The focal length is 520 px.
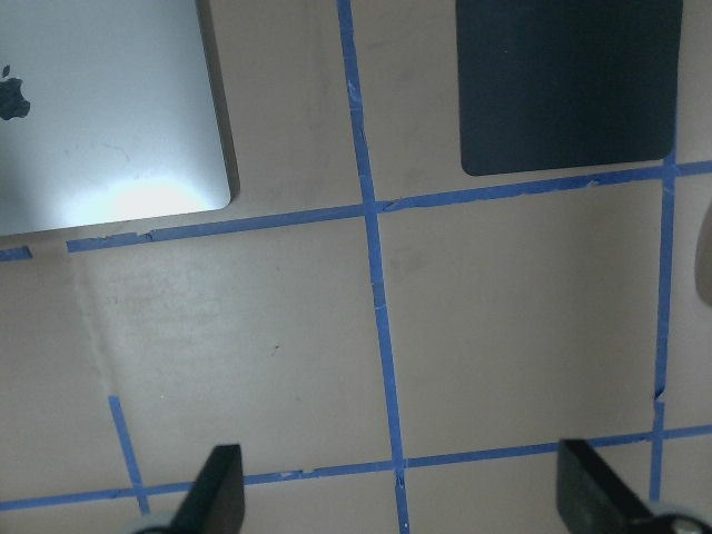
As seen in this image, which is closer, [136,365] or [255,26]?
[255,26]

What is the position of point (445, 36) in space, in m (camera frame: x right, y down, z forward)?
(0.063, -0.168, 0.376)

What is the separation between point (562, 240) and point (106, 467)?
45.5 cm

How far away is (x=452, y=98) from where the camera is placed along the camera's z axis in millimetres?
388

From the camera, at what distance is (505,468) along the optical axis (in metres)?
0.481

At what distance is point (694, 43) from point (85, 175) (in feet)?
1.537

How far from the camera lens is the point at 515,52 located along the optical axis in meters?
0.378

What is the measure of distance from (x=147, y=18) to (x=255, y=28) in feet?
0.252

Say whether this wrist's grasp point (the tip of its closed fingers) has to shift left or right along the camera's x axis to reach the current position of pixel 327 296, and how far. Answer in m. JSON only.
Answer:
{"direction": "left", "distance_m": 0.037}

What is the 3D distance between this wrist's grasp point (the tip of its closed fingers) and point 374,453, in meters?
0.336

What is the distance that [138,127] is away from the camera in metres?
0.391

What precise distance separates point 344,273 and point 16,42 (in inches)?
11.66

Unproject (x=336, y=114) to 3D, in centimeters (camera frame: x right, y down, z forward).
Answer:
(-1.7, -11.6, 39.2)

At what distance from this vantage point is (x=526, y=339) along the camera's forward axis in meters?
0.444

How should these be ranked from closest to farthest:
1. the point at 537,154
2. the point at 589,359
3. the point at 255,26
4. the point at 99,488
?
the point at 255,26, the point at 537,154, the point at 589,359, the point at 99,488

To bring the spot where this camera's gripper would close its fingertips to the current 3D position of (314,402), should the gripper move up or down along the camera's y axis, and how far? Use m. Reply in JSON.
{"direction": "down", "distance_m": 0.063}

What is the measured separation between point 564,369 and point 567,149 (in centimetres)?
18.9

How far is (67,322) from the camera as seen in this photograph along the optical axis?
0.440 metres

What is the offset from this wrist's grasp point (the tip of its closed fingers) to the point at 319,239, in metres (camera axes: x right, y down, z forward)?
(-0.043, -0.080, 0.259)

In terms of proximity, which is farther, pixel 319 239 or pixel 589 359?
pixel 589 359

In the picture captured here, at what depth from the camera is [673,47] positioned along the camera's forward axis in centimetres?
37.7

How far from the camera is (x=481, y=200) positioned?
1.347ft

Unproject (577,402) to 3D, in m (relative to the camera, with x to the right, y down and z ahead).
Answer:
(0.196, 0.121, 0.461)

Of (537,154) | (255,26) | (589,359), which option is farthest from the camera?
(589,359)

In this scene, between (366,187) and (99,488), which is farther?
(99,488)

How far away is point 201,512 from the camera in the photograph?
0.367 feet

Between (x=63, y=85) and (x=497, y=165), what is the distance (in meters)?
0.332
